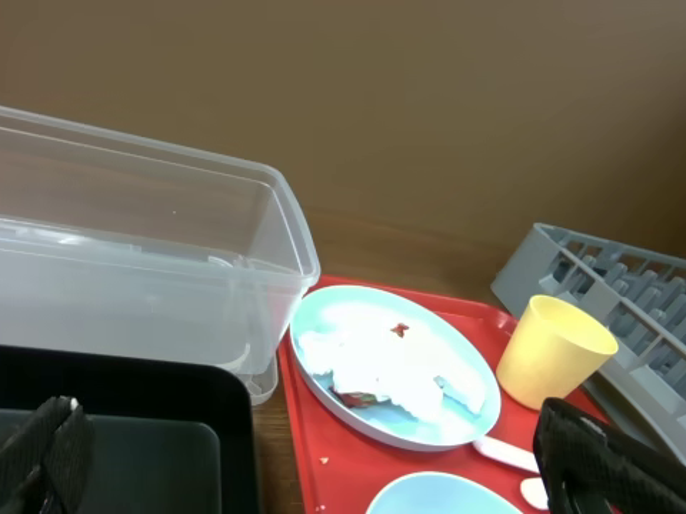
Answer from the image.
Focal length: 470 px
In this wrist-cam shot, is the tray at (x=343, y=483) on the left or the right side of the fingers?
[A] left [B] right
[B] right
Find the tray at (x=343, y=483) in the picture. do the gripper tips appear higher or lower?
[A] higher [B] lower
[A] higher
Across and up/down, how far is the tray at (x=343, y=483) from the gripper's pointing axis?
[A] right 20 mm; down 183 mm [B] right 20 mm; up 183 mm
[A] right 20 mm; down 183 mm
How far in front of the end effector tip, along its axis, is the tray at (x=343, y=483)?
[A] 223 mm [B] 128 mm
[B] 128 mm
